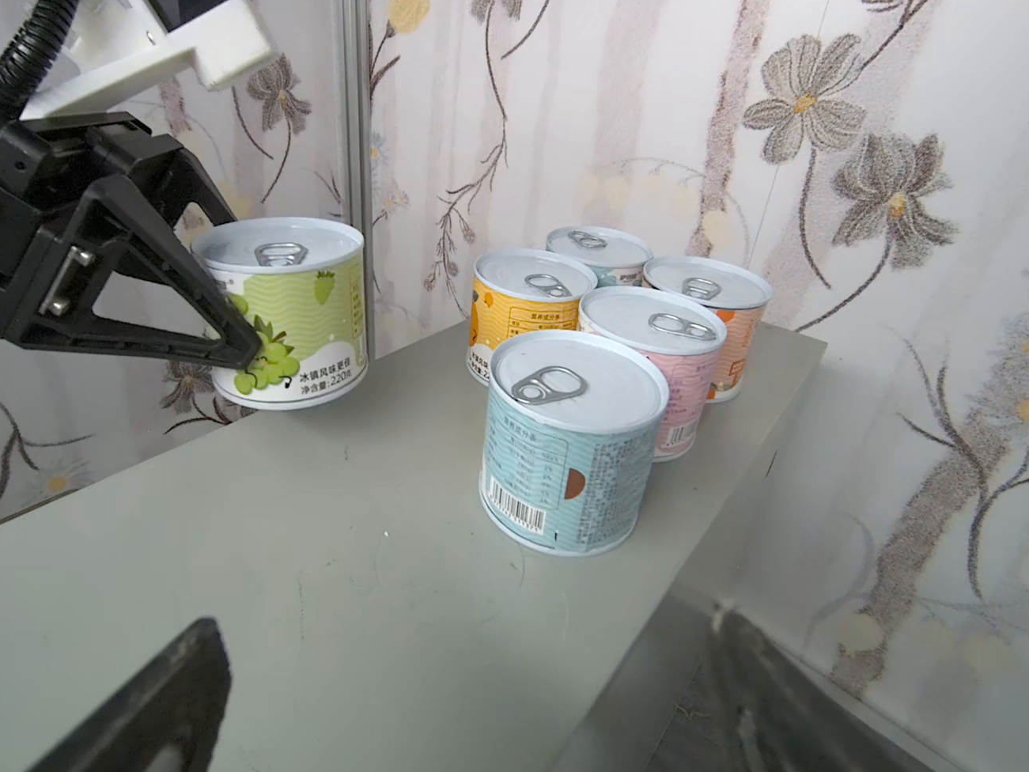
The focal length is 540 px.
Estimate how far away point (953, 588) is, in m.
0.490
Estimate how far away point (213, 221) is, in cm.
27.5
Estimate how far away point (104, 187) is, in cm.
18.1
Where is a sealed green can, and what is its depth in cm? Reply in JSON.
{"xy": [312, 300], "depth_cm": 22.8}
